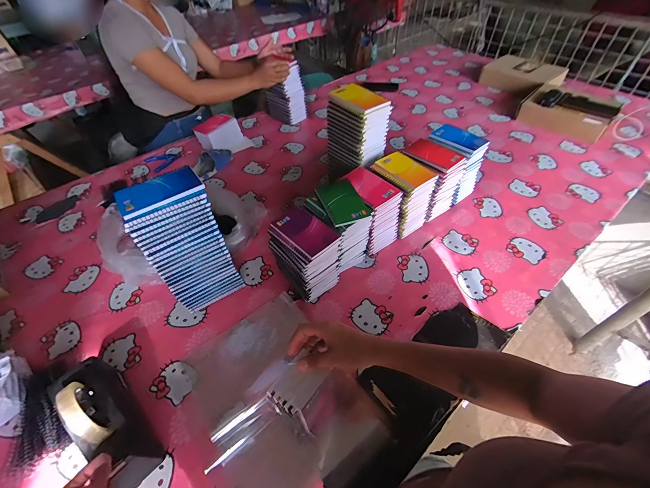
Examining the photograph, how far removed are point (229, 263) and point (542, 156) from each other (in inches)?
43.36

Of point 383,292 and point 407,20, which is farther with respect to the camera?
point 407,20

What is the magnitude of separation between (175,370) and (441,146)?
815 mm

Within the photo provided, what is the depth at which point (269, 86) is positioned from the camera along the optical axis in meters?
1.108

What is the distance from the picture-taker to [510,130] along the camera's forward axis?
3.663 ft

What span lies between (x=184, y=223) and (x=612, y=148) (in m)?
1.483

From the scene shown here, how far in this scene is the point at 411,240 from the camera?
792 mm

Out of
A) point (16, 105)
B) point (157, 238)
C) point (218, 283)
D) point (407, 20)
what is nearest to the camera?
point (157, 238)

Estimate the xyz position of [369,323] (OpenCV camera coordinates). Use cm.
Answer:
(9.4, 17.0, 64.4)

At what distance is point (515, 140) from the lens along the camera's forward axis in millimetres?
1126

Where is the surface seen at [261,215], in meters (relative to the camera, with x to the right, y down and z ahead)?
(-0.178, -0.080, 0.843)

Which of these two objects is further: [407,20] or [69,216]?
[407,20]

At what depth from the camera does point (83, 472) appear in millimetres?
408

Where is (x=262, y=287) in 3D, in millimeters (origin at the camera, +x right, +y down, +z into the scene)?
(-149, 103, 718)

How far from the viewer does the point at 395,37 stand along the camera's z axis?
2.219 meters

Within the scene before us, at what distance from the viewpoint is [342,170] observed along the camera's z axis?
0.858 metres

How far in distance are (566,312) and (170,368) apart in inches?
78.76

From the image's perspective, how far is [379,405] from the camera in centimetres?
54.3

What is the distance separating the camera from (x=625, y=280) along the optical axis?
5.879 feet

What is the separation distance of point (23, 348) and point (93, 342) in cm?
15.1

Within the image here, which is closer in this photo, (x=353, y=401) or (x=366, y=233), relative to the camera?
(x=353, y=401)

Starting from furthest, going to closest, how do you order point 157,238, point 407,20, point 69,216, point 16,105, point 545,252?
point 407,20 > point 16,105 > point 69,216 > point 545,252 > point 157,238

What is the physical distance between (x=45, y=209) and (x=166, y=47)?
670 mm
